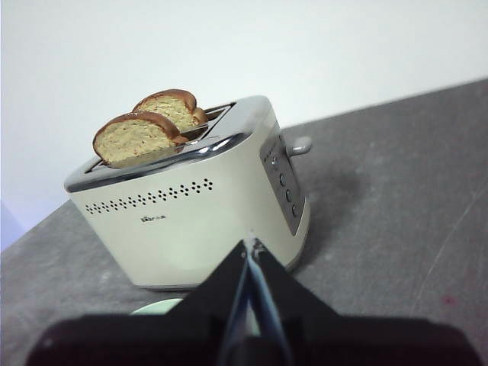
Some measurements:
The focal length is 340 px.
Vertical direction in the photo, the cream toaster to the bread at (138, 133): up.
To line up with the cream toaster, the gripper should sidestep left.
With respect to the bread, the fingertips show up on the right side of the frame.
